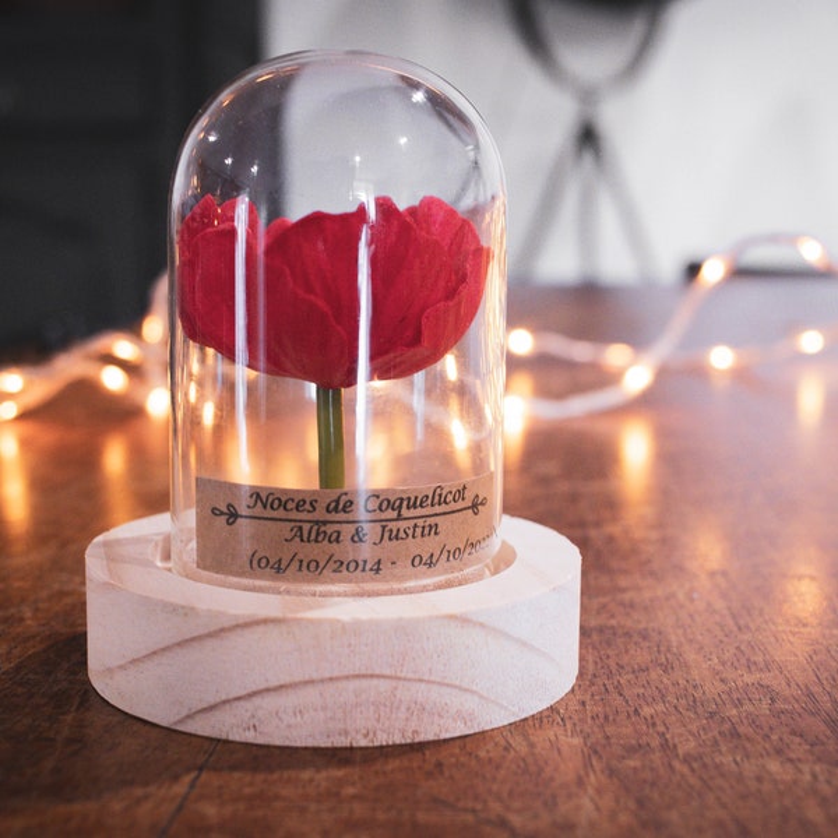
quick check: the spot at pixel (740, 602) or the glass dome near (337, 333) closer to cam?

The glass dome near (337, 333)

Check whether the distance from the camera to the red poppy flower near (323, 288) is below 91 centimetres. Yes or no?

Yes

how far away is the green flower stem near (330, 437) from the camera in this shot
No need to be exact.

Roughly 38 centimetres

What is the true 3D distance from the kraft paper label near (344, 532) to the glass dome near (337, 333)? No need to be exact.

Roughly 4 centimetres

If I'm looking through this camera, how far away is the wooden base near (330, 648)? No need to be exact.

Roughly 34 centimetres

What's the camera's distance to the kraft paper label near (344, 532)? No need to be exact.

Roughly 37 centimetres

